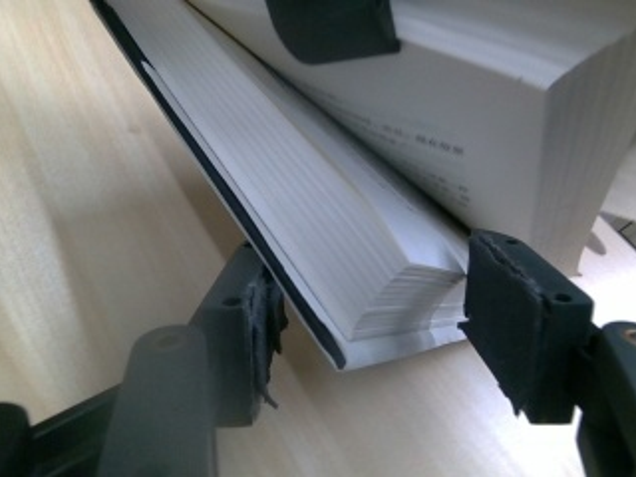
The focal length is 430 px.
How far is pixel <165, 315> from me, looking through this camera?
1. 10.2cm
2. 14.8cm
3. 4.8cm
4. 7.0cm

2. 14.8cm

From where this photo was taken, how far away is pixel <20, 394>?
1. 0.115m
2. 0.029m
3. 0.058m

1. 0.115m

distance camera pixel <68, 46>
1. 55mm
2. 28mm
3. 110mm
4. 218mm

4. 218mm

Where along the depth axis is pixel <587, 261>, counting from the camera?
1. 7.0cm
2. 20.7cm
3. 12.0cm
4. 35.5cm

4. 35.5cm

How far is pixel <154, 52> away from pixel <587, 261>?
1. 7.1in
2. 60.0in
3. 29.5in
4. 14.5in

4. 14.5in

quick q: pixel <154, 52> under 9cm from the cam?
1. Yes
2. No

2. No

